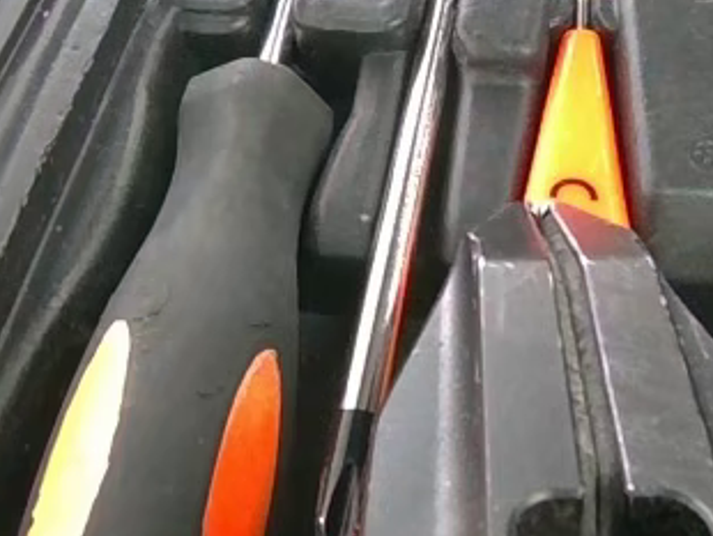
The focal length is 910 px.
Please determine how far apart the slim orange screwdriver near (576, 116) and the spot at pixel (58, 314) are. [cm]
6.4
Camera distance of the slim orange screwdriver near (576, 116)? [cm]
11.1
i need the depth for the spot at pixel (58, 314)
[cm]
10.3
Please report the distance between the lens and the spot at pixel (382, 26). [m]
0.119
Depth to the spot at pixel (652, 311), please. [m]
0.090
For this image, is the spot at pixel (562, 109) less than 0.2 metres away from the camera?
Yep.
